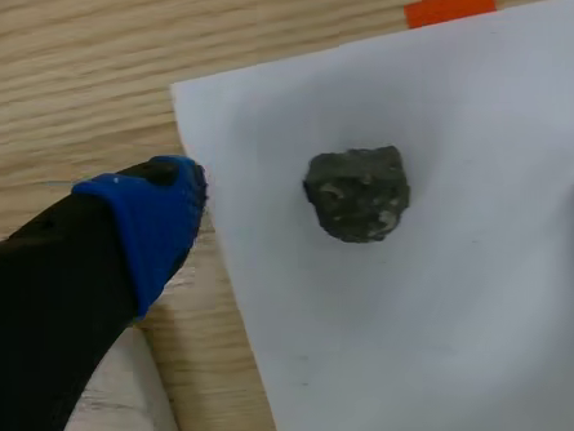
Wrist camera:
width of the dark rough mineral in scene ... 2.3cm
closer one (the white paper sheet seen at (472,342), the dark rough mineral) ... the dark rough mineral
